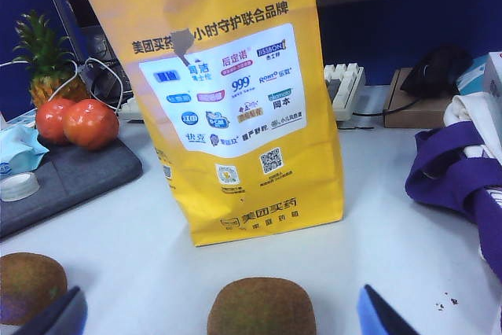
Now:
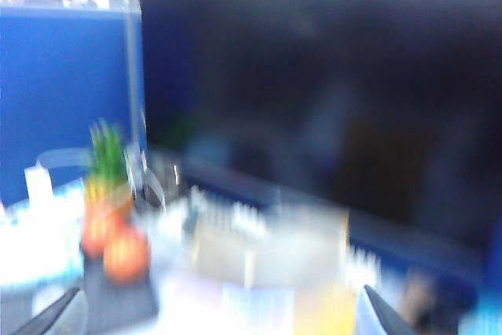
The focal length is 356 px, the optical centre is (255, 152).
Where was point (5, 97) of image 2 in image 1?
out of view
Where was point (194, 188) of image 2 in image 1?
hidden
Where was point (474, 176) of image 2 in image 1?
out of view
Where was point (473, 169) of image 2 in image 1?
out of view
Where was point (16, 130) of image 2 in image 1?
out of view
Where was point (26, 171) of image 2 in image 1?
out of view
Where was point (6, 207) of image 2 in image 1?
out of view
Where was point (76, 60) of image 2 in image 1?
out of view
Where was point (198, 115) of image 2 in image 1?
out of view
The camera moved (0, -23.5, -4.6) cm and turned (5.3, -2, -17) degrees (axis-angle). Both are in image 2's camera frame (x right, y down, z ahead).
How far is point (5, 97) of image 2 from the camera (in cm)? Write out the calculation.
Match in image 1: out of view, so can't triangulate
Depth ≈ 67.3 cm
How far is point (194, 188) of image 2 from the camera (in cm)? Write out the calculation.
Match in image 1: hidden, so can't triangulate
Depth ≈ 85.2 cm
